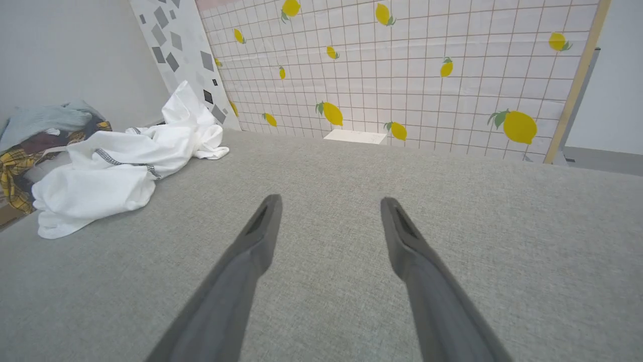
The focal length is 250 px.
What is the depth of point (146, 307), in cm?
18.4
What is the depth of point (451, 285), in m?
0.068
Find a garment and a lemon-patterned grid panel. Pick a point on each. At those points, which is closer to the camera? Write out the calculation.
Garment: at (115, 166), depth ≈ 30.6 cm
Lemon-patterned grid panel: at (402, 70), depth ≈ 73.2 cm
Compare the depths: 30.6 < 73.2
Closer: garment
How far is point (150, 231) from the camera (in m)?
0.258
